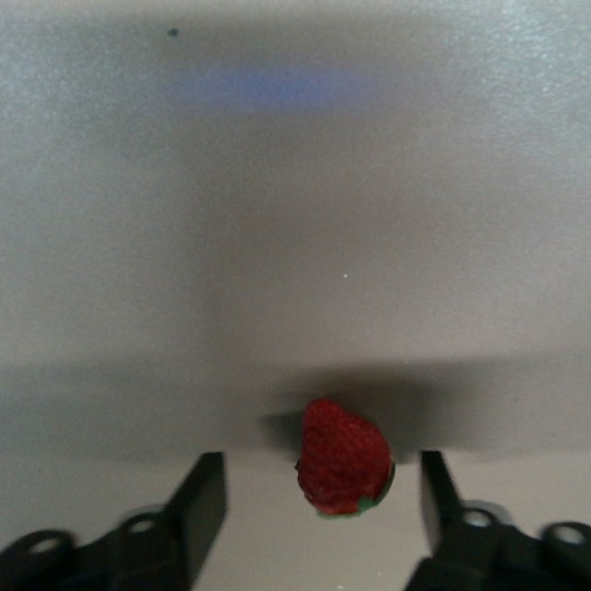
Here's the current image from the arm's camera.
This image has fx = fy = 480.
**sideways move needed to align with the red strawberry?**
0.008 m to the right

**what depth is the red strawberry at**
0.143 m

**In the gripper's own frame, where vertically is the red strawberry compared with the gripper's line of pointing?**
0.011 m up

